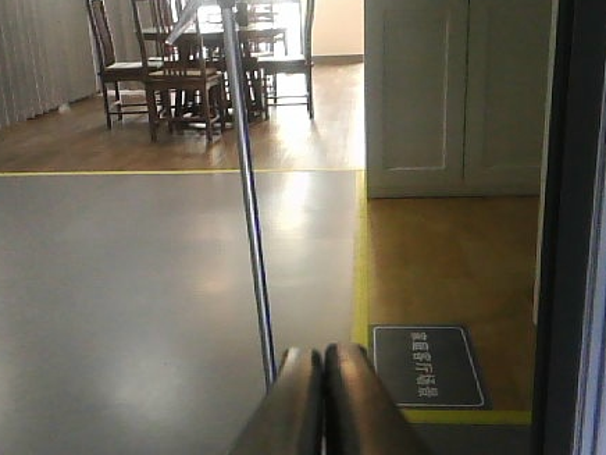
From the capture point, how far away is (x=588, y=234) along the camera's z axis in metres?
0.663

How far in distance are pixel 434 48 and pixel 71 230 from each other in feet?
6.405

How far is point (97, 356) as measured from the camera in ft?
6.985

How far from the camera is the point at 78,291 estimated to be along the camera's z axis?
260.3 cm

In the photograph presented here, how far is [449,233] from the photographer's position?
298.9 centimetres

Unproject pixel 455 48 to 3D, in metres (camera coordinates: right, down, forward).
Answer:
(0.746, -0.881, 3.331)

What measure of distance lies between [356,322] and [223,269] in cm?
69.8

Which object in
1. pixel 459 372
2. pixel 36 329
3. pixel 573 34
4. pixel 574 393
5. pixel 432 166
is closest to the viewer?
pixel 573 34

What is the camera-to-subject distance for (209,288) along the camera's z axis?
2559 mm

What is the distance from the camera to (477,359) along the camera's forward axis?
1.993m

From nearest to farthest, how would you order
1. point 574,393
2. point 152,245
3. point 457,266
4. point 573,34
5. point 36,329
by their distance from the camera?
point 573,34, point 574,393, point 36,329, point 457,266, point 152,245

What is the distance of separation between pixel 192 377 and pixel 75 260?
1.139 metres

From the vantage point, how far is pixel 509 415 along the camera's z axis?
1.737 meters

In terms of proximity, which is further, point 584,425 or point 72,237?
point 72,237

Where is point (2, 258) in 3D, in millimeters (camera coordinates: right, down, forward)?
(-1273, 128, 2971)

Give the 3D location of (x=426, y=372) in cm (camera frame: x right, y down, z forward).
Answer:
(34.7, 40.8, 195.0)

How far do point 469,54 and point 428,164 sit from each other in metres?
0.591

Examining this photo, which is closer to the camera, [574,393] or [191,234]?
[574,393]

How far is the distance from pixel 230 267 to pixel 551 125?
2152 millimetres

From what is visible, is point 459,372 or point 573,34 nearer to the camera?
point 573,34

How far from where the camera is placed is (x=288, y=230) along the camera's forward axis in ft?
10.291

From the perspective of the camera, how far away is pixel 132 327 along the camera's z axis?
2.292 m

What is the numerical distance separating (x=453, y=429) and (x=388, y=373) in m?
0.291
